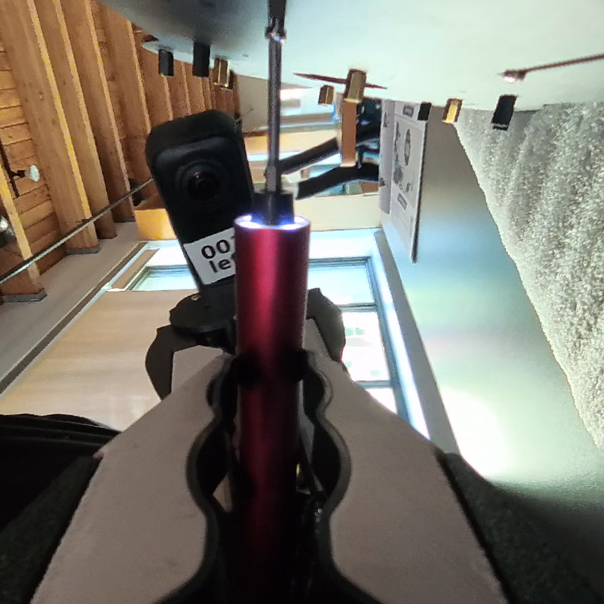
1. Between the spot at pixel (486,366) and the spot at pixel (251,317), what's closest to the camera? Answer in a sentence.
Between the spot at pixel (486,366) and the spot at pixel (251,317), the one that comes first in depth is the spot at pixel (251,317).
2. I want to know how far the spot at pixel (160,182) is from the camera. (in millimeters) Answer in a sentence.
From the lens, the spot at pixel (160,182) is about 246mm away.
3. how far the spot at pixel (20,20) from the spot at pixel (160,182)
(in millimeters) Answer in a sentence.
Between the spot at pixel (20,20) and the spot at pixel (160,182), the distance is 5185mm.
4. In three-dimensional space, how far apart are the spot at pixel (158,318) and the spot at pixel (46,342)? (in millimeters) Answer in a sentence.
The vector from the spot at pixel (158,318) to the spot at pixel (46,342) has a length of 806mm.
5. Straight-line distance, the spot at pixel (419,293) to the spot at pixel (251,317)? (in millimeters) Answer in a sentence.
The distance separating the spot at pixel (419,293) and the spot at pixel (251,317) is roughly 382mm.
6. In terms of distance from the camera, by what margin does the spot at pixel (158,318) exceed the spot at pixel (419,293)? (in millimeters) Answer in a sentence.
The distance from the camera to the spot at pixel (158,318) minus the distance to the spot at pixel (419,293) comes out to 3202mm.
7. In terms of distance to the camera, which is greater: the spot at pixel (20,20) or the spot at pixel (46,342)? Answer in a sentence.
Comparing the spot at pixel (46,342) and the spot at pixel (20,20), the more distant object is the spot at pixel (20,20).
